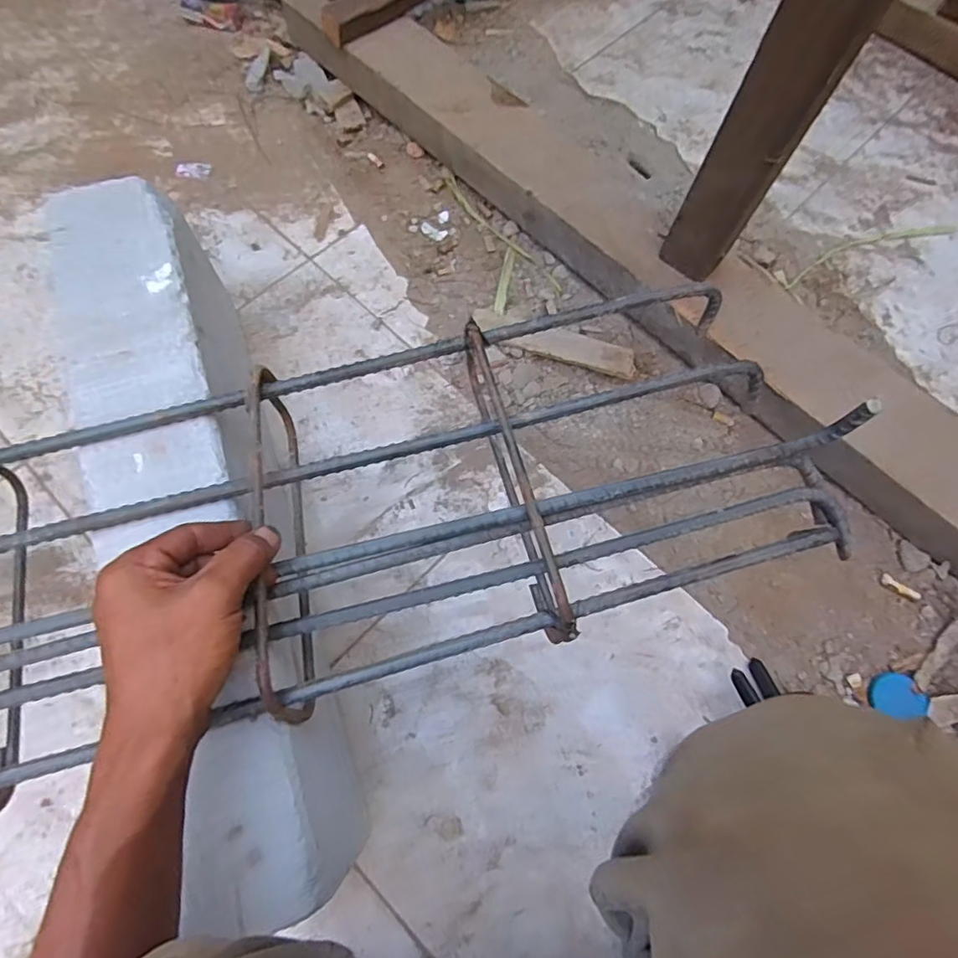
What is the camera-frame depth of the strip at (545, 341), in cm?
69.5
